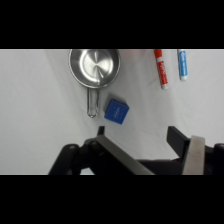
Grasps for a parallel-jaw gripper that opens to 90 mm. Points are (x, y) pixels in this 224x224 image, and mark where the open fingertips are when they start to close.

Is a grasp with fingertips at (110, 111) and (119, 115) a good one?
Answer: No

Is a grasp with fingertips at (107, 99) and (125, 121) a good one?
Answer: Yes

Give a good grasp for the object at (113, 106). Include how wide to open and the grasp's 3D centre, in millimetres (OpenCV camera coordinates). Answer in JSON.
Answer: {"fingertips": [[104, 105], [127, 115]], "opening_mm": 78, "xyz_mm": [11, -9, 375]}

